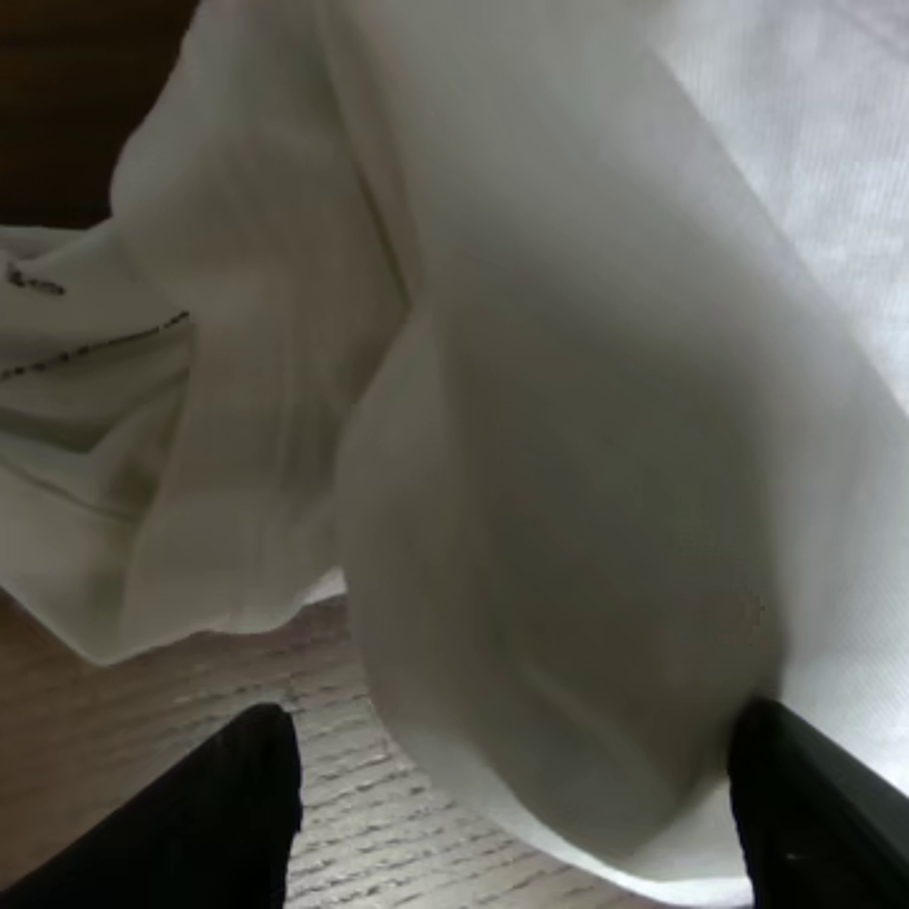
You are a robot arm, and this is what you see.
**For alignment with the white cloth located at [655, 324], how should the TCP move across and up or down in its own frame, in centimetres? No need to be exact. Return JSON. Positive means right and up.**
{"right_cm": 2, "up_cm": 5}

